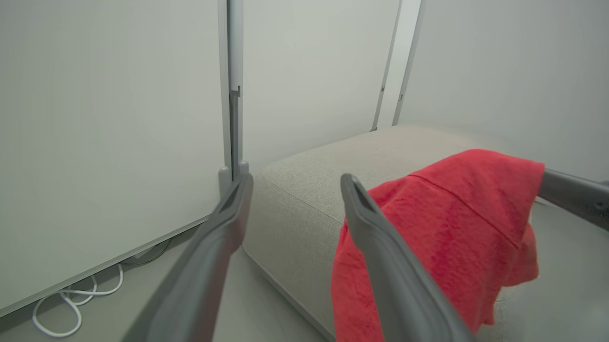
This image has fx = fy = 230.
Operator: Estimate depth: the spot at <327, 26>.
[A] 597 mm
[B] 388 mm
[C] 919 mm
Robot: C
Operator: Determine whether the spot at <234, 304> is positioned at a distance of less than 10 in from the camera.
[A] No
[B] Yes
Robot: A
